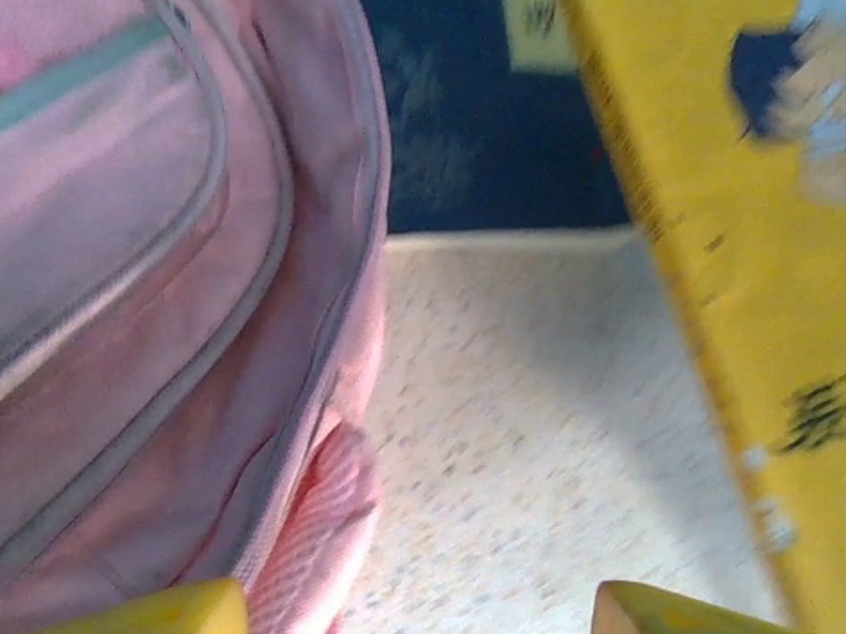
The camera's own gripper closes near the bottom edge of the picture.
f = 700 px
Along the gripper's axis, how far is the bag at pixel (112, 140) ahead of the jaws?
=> 121 millimeters
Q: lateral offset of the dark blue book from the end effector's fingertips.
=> 32 millimeters right
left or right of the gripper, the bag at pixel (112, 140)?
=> Left
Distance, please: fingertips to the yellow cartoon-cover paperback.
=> 170 millimeters
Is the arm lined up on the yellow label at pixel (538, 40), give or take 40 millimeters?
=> No
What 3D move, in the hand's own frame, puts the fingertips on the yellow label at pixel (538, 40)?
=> 50 millimeters right, 61 millimeters up, 264 millimeters forward
